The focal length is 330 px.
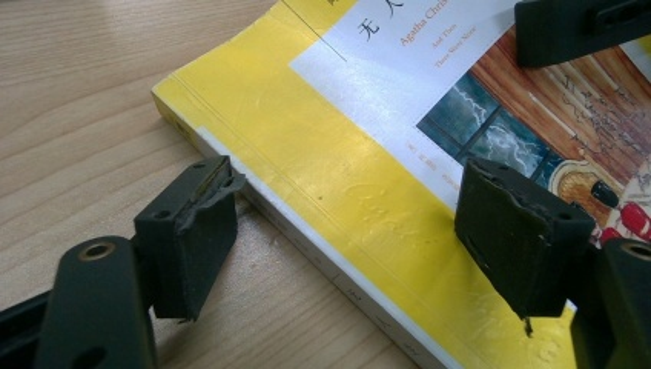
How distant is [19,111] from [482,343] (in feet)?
0.51

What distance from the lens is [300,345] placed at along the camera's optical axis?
93mm

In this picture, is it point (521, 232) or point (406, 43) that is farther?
point (406, 43)

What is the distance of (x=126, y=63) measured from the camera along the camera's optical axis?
0.12 meters

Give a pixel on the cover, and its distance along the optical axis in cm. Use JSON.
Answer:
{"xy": [323, 154], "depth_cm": 10.5}

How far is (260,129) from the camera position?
0.10 metres

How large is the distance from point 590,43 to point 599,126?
0.111 ft

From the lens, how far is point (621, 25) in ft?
0.36

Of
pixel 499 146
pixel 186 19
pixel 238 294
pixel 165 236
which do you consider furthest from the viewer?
pixel 186 19

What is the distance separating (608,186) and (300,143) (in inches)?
4.43

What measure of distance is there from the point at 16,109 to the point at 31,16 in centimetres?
4.3

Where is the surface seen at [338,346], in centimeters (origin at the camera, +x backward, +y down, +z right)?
(-9.5, 4.6, 0.4)

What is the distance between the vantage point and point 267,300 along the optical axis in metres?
0.10

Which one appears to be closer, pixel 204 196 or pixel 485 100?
pixel 204 196

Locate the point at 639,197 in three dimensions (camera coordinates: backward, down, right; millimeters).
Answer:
(-120, 5, 114)

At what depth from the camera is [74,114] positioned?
0.11m

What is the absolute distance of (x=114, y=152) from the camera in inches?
4.14

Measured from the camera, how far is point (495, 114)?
12.3 centimetres
